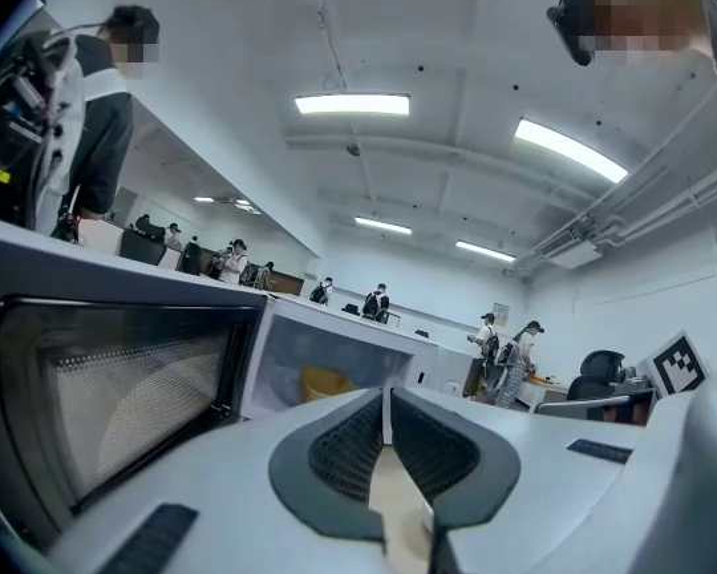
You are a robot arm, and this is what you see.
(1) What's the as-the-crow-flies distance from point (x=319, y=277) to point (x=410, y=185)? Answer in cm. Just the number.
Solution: 315.5
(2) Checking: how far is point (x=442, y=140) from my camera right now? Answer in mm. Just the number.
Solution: 2282
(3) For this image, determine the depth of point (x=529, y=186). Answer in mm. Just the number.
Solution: 2114
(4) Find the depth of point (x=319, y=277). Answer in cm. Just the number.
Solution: 523.7
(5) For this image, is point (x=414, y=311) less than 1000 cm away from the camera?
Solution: Yes.
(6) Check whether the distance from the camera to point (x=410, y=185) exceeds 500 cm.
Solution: No.
